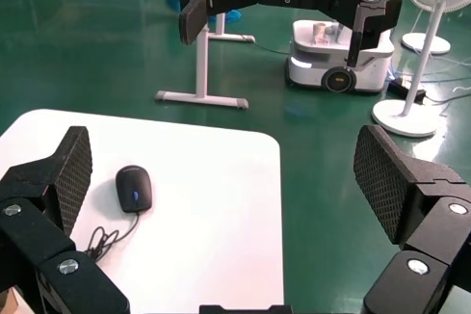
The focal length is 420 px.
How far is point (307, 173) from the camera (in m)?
1.834
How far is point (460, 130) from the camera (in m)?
2.038
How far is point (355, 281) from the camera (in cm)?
140.5
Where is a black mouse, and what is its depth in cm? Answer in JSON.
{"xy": [134, 191], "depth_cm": 68.5}
